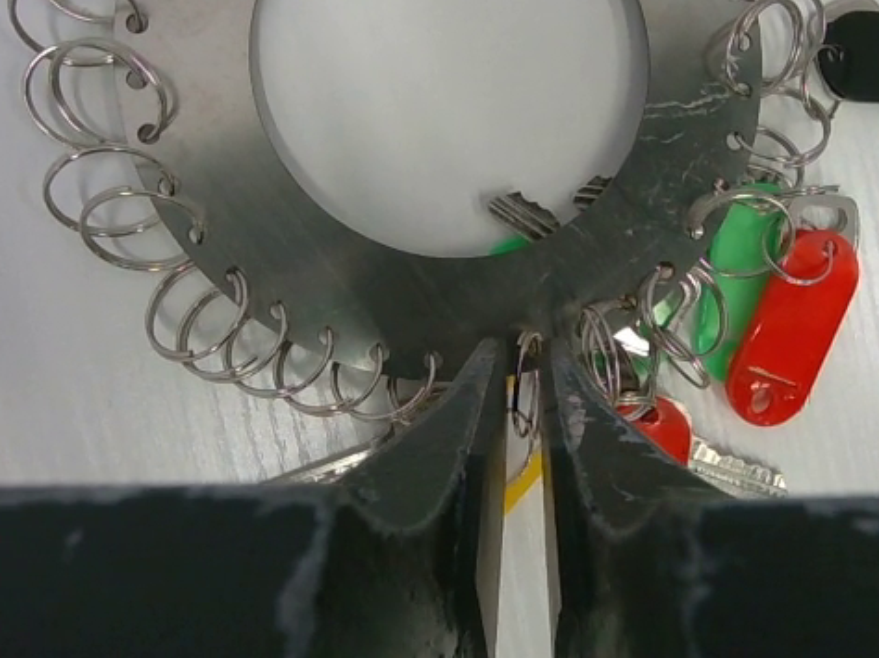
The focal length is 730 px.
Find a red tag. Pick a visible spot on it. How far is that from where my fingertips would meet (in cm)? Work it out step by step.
Where the fingertips would meet: at (520, 353), depth ~ 14.9 cm
Red tag: at (777, 362), depth ~ 16.7 cm
Ahead = object depth - fingertip depth = 16.7 - 14.9 = 1.8 cm
Right of the fingertips ~ 5.9 cm
Down from the fingertips ~ 0.5 cm
Distance = sqrt(ahead**2 + right**2 + down**2) = sqrt(1.8**2 + 5.9**2 + 0.5**2) = 6.2 cm
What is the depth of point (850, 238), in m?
0.174
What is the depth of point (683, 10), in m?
0.164
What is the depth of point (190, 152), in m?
0.150
